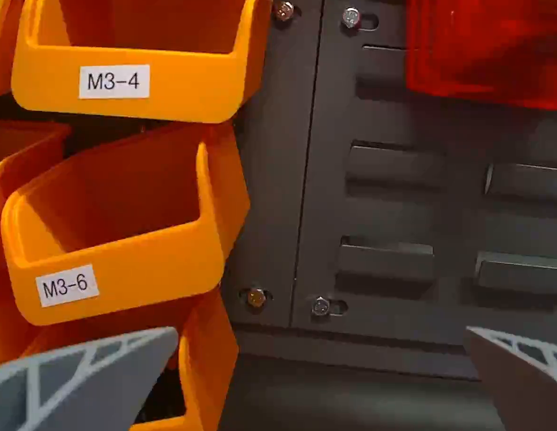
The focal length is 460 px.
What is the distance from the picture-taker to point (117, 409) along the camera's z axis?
0.092 metres

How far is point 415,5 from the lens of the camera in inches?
7.71

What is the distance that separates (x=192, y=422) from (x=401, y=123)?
16.9cm

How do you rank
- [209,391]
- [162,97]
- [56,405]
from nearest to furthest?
[56,405] → [162,97] → [209,391]

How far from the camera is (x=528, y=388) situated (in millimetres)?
83

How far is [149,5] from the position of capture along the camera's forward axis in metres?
0.225

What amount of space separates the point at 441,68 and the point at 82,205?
0.581 ft

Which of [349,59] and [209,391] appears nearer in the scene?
[209,391]

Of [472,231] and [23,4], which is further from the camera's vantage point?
[472,231]

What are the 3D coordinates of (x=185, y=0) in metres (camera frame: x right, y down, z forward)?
(-0.047, -0.106, 0.221)

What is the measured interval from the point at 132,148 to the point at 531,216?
207 mm

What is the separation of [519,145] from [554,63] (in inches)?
4.47

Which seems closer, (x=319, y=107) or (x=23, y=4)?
(x=23, y=4)

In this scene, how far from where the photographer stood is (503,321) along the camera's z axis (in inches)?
9.19

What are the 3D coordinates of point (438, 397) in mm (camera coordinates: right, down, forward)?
(87, 101, 242)

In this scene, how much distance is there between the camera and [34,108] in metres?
0.172

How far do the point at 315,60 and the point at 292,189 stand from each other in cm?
6.8

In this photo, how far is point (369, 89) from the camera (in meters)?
0.233

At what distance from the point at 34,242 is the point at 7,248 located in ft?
0.039

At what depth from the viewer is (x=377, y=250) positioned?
9.25 inches

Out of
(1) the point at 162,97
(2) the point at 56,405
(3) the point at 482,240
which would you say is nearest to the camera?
(2) the point at 56,405

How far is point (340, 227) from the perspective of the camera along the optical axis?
0.790 ft

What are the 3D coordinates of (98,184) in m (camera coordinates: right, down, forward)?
(-0.092, -0.015, 0.236)
